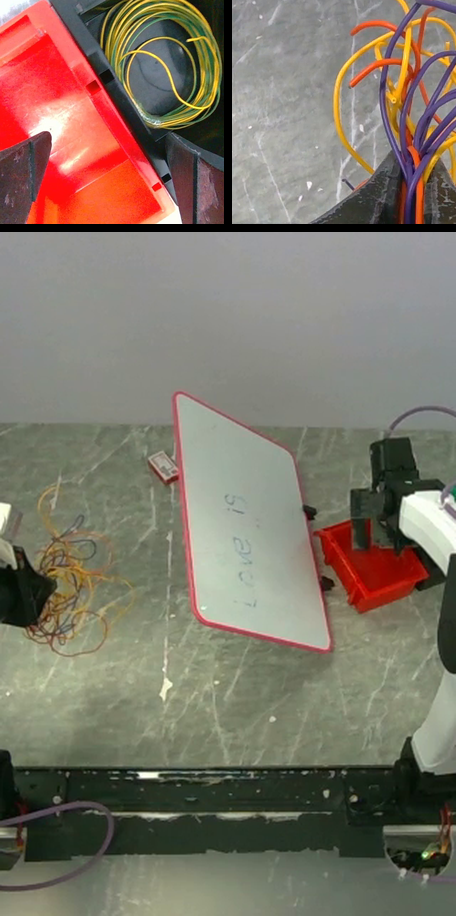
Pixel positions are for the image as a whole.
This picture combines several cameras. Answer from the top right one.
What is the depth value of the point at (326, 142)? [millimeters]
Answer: about 366 mm
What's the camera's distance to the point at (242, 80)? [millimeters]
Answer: about 378 mm
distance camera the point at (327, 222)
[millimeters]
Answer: about 84 mm
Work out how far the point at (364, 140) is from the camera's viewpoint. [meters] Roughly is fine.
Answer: about 0.37 m
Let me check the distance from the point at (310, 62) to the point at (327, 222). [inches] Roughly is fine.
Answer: about 12 in
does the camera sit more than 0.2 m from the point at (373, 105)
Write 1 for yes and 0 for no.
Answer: 1
